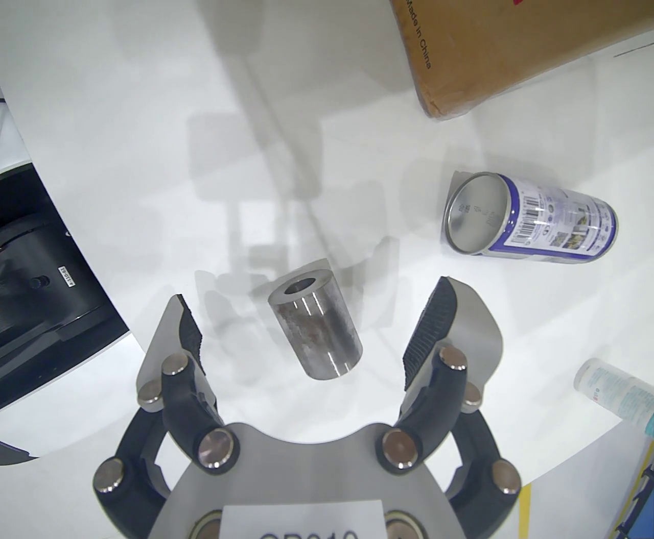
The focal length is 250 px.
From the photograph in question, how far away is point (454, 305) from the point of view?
0.287 feet

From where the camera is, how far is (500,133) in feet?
0.507

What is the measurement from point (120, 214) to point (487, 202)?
0.200 metres

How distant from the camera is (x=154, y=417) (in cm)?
7.5

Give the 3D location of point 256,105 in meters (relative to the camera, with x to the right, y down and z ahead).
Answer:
(-0.035, -0.086, 0.128)

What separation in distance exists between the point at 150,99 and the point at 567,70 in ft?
0.872

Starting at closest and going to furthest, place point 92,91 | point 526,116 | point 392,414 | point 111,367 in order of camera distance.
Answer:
point 92,91, point 526,116, point 392,414, point 111,367

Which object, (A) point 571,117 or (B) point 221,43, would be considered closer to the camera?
(B) point 221,43

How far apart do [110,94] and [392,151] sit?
153 mm

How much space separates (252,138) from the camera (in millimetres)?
131

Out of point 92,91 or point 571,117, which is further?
point 571,117

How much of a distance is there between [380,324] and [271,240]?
0.312 ft

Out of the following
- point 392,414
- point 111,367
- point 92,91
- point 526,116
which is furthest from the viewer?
point 111,367

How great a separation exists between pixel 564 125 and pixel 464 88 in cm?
12.4

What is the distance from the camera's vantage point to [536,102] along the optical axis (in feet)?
0.502

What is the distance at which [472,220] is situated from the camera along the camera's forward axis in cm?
14.2

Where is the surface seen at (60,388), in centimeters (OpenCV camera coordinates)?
(-51.8, 23.8, 45.2)

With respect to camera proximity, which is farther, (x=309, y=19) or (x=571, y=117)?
(x=571, y=117)

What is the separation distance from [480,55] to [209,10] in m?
0.128

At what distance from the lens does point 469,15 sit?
0.279 ft

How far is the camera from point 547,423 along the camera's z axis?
0.804 feet

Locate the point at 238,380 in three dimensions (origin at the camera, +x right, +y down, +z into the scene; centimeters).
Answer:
(-5.8, 7.8, 17.1)

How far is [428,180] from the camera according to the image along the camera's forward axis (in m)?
0.154
